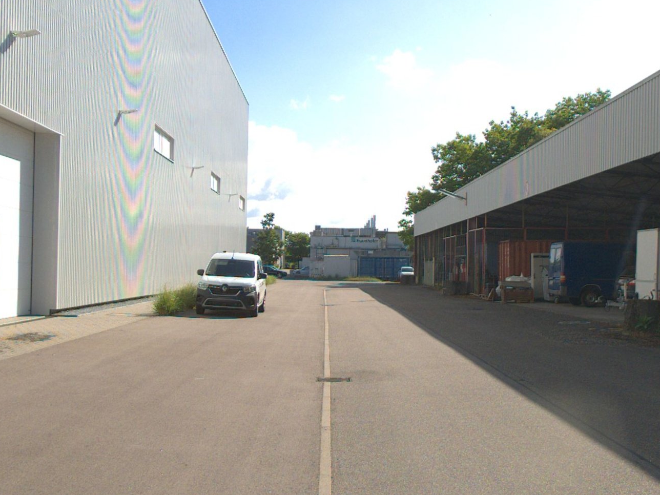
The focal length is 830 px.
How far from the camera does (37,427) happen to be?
7602 millimetres

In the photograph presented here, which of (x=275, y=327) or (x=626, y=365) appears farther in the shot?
(x=275, y=327)

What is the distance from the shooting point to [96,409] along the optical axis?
28.3 feet

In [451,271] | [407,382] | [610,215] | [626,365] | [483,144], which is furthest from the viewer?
[483,144]

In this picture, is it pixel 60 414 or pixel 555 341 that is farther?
pixel 555 341

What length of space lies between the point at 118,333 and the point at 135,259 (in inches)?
496

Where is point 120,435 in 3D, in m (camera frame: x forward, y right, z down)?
(7.37, -1.87, 1.59)

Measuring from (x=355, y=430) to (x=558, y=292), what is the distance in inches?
936

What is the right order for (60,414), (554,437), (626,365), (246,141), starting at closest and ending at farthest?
(554,437), (60,414), (626,365), (246,141)

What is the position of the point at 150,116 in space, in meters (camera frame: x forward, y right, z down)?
(31.60, -6.82, -4.75)

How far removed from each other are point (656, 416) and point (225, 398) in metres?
4.72

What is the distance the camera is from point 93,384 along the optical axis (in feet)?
33.7

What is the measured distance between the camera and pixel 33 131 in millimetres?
20882

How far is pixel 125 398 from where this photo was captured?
30.6 feet

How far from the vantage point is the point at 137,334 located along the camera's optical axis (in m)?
17.0

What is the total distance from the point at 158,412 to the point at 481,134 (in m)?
71.8

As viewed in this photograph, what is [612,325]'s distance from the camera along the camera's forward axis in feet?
66.8

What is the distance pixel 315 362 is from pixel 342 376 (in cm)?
165

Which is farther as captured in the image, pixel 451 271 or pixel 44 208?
pixel 451 271

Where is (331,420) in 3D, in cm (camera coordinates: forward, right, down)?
(854, 2, 171)

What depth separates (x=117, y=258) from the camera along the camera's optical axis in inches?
1056

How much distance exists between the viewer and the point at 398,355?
14.6 m

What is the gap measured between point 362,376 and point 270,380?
148 cm
